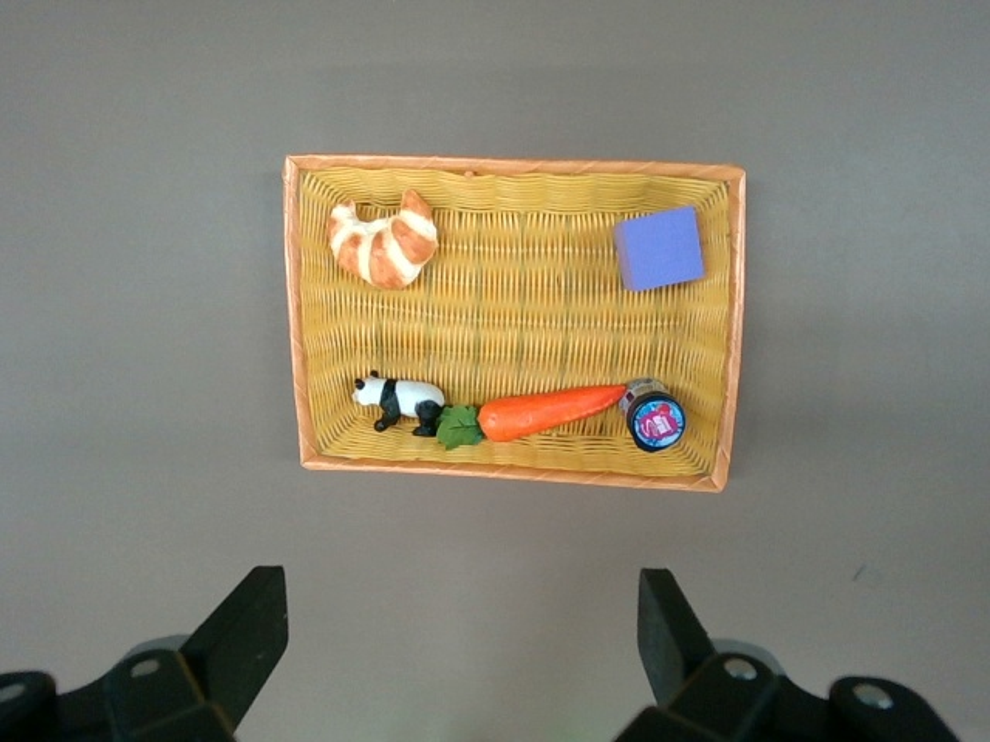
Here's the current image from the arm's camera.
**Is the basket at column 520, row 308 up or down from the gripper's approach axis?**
up

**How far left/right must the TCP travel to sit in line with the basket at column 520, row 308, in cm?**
right by 2.9 centimetres

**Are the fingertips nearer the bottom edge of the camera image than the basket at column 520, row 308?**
yes

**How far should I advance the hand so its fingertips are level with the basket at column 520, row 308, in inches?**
around 16.9 inches

